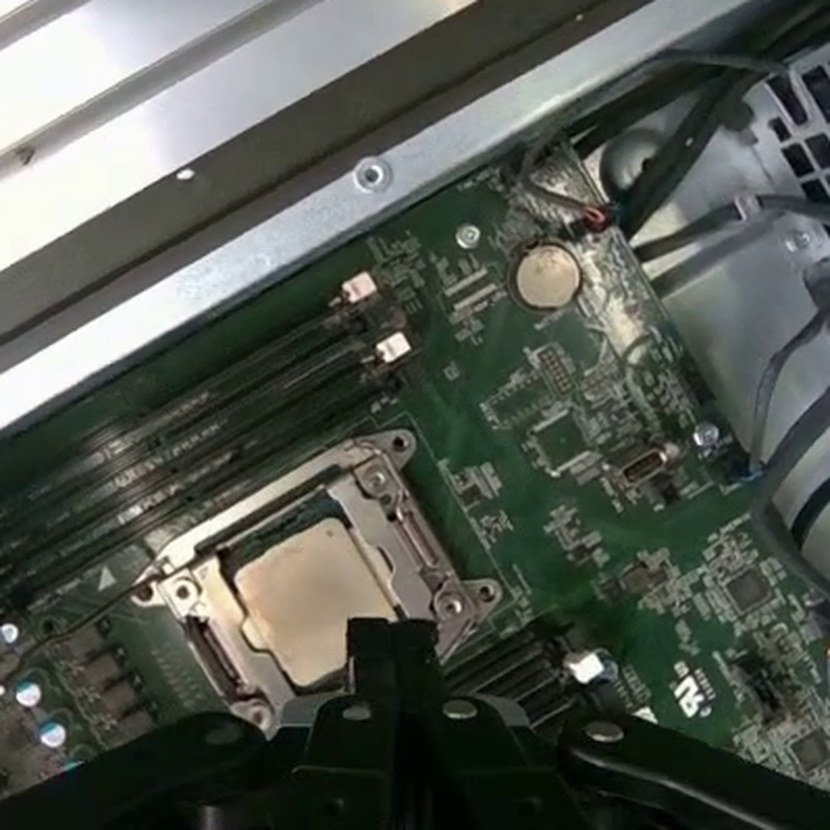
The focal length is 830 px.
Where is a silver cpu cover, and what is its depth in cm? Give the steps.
Position in the image: (331, 543)
Endpoints: (199, 659), (429, 528)
Apparent size = sqrt((429 - 199)^2 + (659 - 528)^2) = 265 px
Actual size: about 8.3 cm
Distance = focal length * actual size / apparent size = 830 * 8.3 / 265 = 26.0 cm
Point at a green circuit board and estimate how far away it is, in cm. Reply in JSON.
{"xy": [573, 471], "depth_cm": 26.6}
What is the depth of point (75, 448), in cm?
25.9
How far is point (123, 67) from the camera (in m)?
0.285
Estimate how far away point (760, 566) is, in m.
0.269
